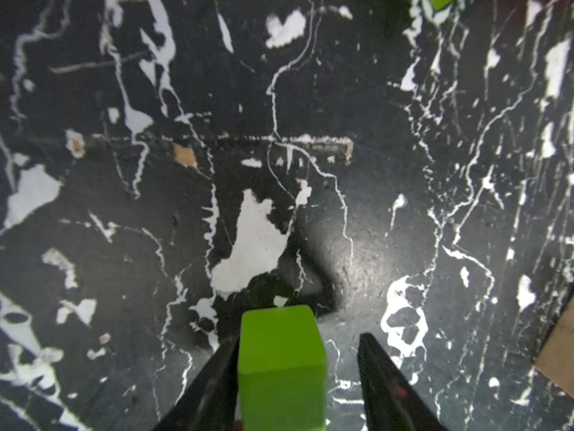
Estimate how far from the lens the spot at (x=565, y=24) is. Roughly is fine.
9 cm
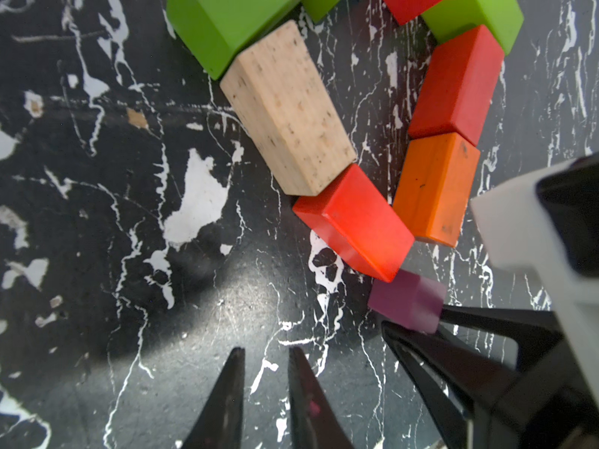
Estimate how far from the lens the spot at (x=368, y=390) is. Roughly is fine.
19 cm
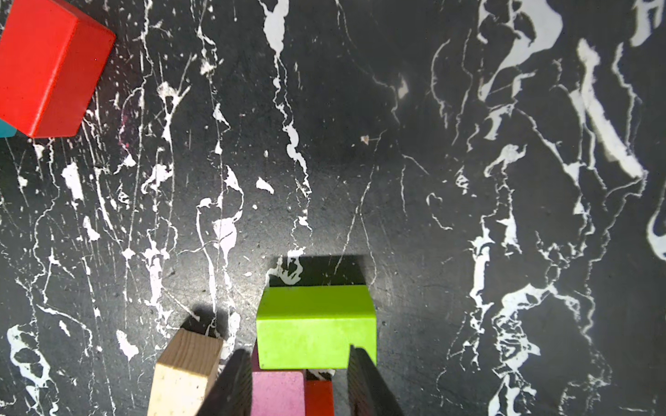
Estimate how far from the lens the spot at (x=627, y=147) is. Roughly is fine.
17 cm
